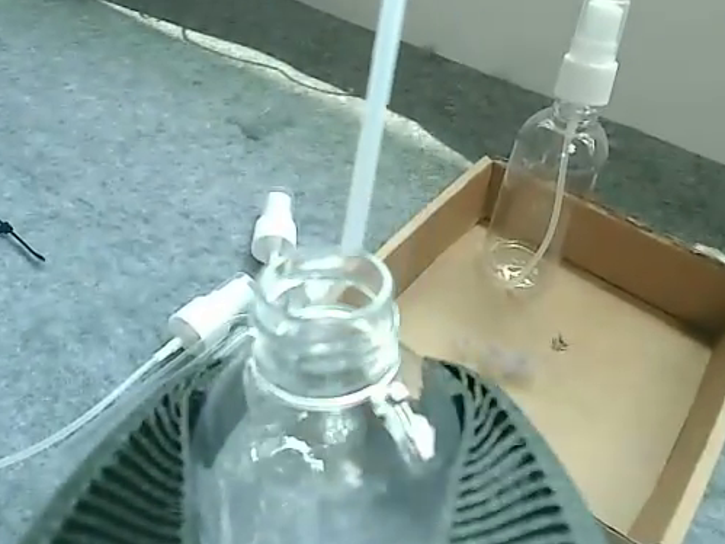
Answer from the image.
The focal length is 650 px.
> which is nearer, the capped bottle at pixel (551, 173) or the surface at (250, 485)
the surface at (250, 485)
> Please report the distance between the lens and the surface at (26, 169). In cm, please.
37.7cm
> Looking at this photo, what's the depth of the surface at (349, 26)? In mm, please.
532mm
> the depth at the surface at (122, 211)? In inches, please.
14.1in
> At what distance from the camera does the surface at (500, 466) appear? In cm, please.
9.4cm
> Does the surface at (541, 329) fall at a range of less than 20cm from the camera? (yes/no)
no
